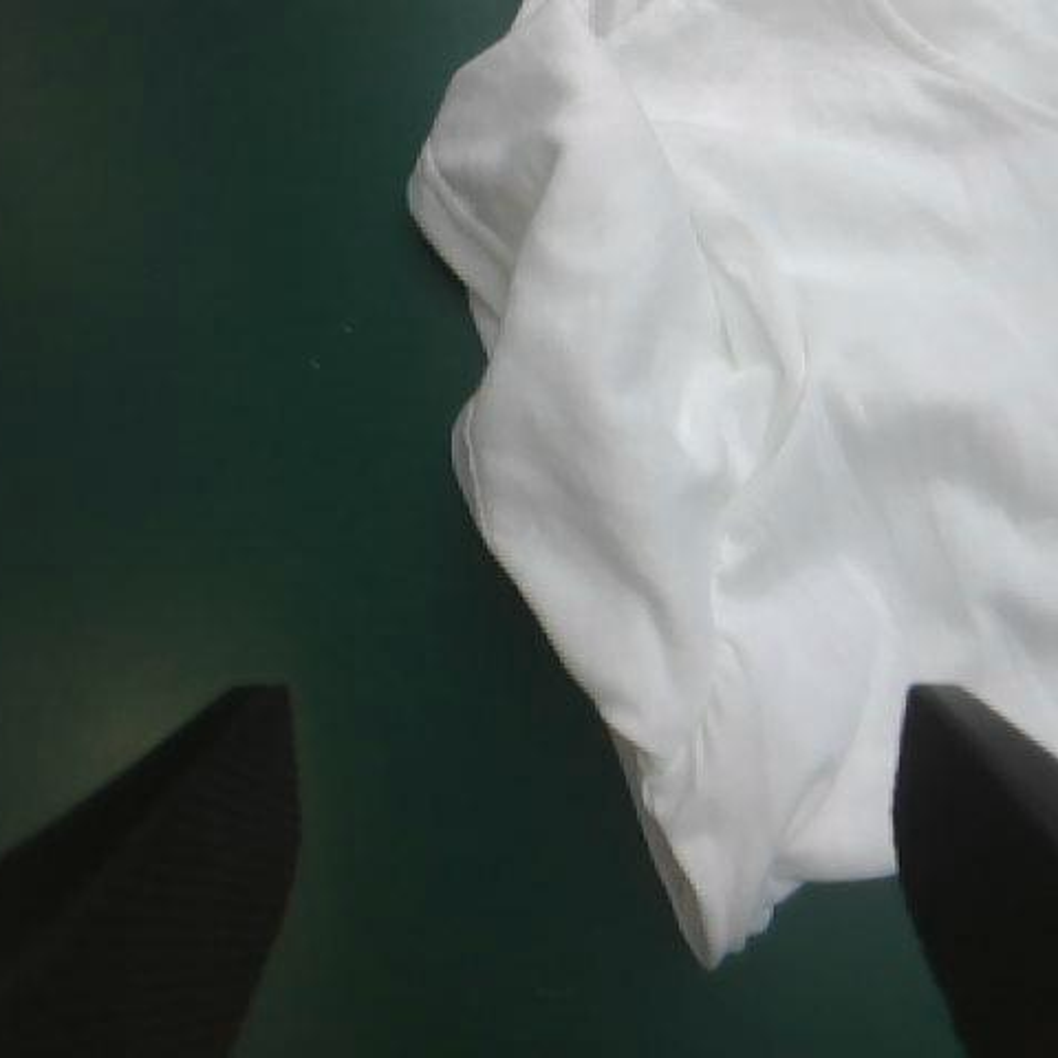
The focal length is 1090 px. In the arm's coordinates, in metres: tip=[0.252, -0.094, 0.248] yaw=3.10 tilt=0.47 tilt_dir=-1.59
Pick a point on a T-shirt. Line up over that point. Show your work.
T-shirt: at (893, 309)
Going straight down, the gripper lands at: (609, 672)
Error right in the picture: about 0.083 m
Error up in the picture: about 0.095 m
Picture right, in the arm's axes = (cos(yaw), sin(yaw)) = (cos(3.10), sin(3.10)) = (-0.999, 0.042)
Picture up, in the arm's axes = (-sin(yaw), cos(yaw)) = (-0.042, -0.999)
Move = error right * picture right + error up * picture up = 0.083 * (-0.999, 0.042) + 0.095 * (-0.042, -0.999) = (-0.087, -0.091) m
Target = tip + move = (0.252, -0.094) + (-0.087, -0.091) = (0.165, -0.185) m
Length of the move = sqrt((-0.087)^2 + (-0.091)^2) = 0.126 m
Lined up to begin with (within 0.02 m)? 0.126 >= 0.02, so no
